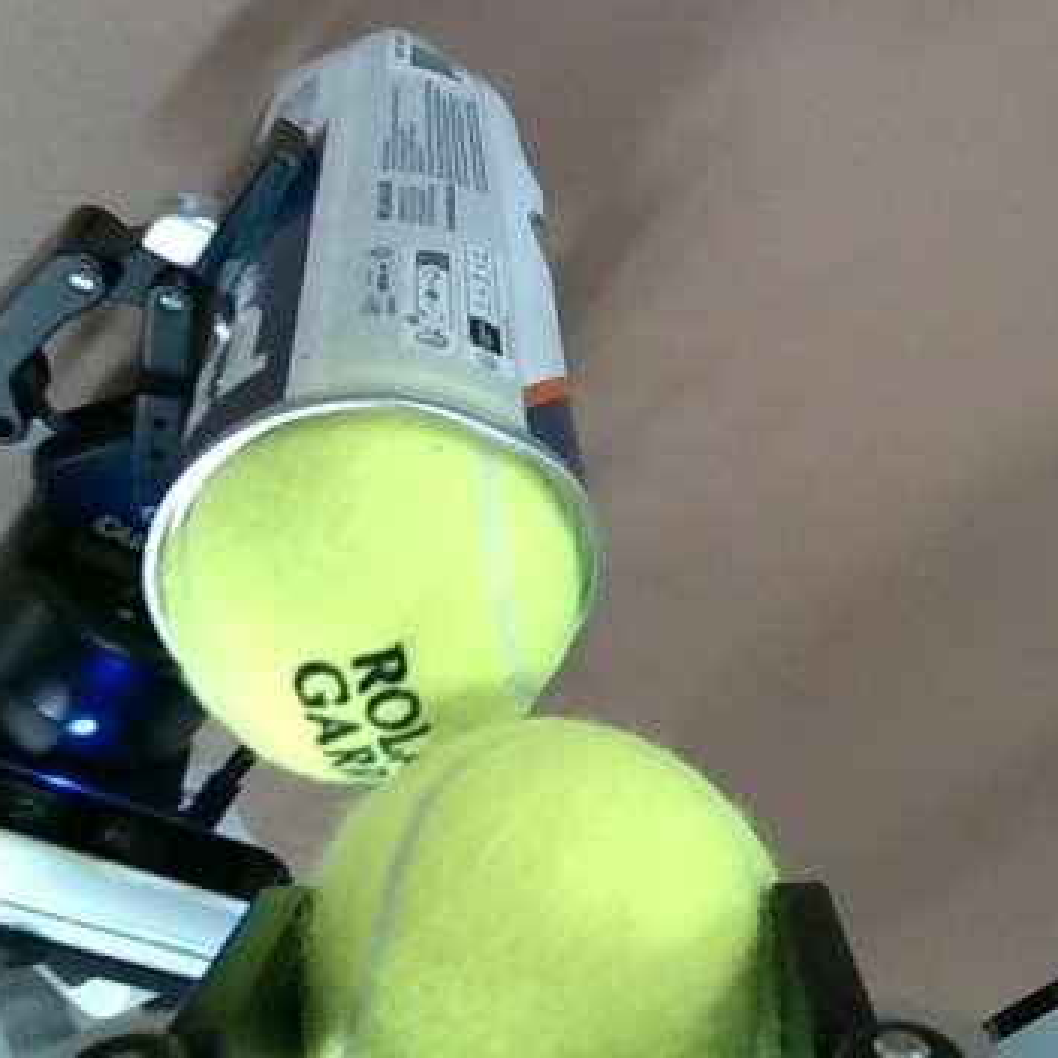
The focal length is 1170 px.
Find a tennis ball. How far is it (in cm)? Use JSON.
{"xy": [541, 1017], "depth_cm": 12.6}
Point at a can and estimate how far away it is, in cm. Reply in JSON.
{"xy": [381, 275], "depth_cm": 21.0}
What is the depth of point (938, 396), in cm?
45.7
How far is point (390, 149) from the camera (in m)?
0.255
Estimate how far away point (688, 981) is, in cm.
13.1
